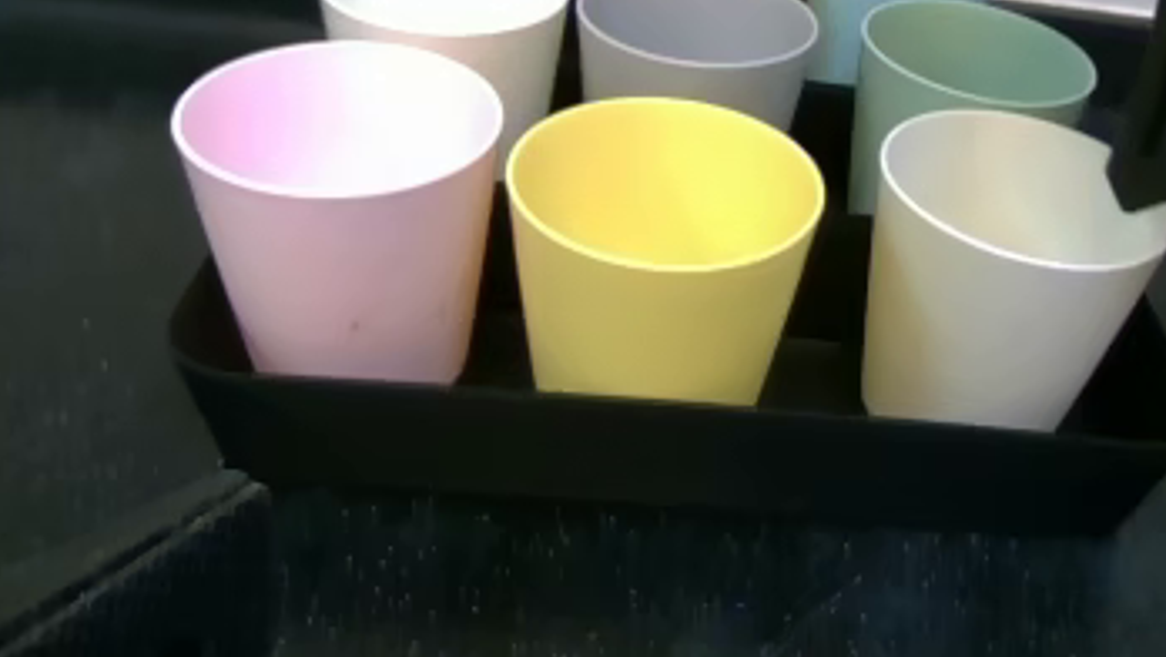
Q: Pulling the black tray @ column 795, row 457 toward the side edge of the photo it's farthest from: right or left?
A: left
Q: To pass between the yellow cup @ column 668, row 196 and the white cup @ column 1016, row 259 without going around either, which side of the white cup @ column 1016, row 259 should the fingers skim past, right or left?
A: left
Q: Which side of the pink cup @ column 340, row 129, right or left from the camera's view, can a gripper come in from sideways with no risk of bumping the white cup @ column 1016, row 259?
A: left
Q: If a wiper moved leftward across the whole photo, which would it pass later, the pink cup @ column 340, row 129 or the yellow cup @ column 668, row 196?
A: the pink cup
